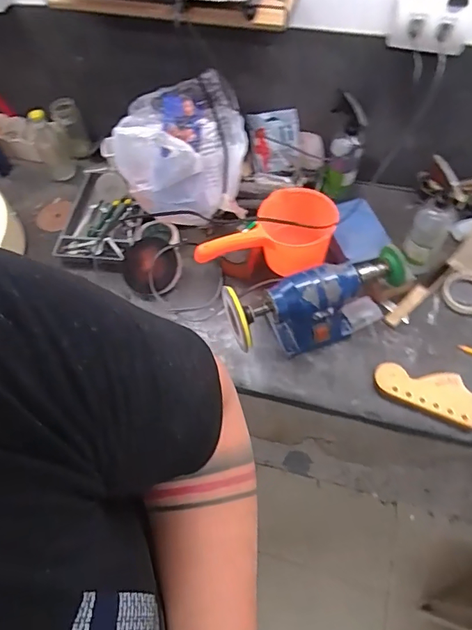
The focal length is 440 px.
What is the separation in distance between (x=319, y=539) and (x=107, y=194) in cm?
119.3

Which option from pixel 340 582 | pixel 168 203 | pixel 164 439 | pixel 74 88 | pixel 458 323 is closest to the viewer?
pixel 164 439

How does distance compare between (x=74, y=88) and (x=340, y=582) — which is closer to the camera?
(x=74, y=88)

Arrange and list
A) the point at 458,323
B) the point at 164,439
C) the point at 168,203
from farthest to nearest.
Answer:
1. the point at 168,203
2. the point at 458,323
3. the point at 164,439

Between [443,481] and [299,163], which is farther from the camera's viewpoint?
[443,481]

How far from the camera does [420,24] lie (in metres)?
0.73

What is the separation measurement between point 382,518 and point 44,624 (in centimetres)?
141.7

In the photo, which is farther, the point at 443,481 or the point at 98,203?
the point at 443,481

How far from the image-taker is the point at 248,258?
90.3cm

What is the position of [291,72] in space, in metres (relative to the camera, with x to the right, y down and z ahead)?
(0.118, -0.517, 0.941)

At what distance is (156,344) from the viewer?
27.9 cm

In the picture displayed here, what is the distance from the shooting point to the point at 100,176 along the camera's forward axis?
109.9cm

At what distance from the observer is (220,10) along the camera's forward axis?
754 millimetres

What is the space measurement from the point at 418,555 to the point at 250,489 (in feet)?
4.10

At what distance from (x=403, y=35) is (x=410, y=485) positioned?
124.8cm

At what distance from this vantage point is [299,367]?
33.41 inches

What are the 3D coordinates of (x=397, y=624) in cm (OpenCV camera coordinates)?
(45.8, 87.5, 124.7)

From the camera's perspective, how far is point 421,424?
779 millimetres

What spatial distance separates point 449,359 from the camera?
2.767 ft

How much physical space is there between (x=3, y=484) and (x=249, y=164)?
3.367ft

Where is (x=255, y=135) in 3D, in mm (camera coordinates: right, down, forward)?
(44, -414, 1020)

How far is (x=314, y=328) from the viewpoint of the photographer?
0.81 m

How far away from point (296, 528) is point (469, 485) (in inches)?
22.44
